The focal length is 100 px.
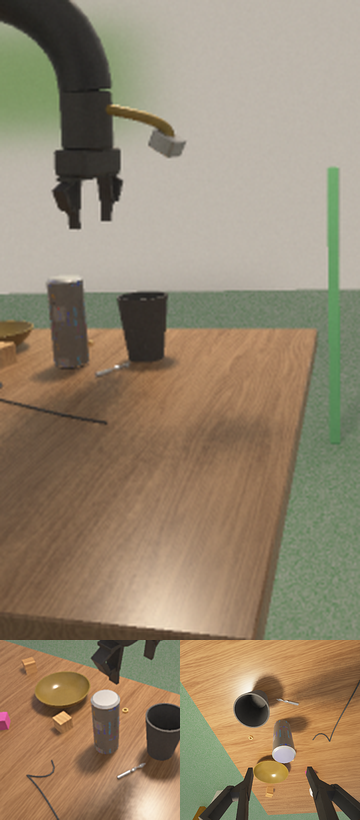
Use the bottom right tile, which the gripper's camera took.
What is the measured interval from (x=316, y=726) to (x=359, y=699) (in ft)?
0.426

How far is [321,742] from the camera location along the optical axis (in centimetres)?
36.8

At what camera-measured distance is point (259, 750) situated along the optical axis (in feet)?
1.331

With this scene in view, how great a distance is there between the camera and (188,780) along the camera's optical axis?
1754 millimetres

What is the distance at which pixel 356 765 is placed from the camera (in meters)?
0.415

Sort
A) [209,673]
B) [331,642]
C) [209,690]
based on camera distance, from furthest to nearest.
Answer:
[209,690]
[209,673]
[331,642]

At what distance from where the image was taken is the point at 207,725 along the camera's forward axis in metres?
1.157

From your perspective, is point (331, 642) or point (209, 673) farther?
point (209, 673)

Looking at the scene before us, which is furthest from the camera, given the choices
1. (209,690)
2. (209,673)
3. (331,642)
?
(209,690)

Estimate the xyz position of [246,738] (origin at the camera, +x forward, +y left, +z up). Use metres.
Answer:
(0.379, 0.086, -0.031)

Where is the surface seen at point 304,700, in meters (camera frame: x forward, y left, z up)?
(0.295, -0.098, 0.084)

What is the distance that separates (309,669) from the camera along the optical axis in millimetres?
256

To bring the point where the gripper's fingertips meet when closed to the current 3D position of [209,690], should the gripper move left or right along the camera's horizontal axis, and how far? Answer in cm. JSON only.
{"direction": "left", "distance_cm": 18.4}

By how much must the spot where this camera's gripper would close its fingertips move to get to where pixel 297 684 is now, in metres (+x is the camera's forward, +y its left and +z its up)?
(0.134, -0.059, 0.176)

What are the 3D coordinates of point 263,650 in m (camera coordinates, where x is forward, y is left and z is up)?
(0.242, 0.016, 0.186)

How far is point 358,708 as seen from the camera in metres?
0.297

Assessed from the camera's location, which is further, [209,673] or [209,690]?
[209,690]

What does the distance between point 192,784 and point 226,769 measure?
829mm

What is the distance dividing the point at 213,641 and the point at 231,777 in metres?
1.769

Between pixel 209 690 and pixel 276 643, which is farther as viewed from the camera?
pixel 209 690

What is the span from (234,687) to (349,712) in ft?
1.112

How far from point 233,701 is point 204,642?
14.2 centimetres

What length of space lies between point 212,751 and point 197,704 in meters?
1.226

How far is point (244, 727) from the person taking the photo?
1.161 feet

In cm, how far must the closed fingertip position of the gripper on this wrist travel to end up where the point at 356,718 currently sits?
31.5

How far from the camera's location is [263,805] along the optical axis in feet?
2.086
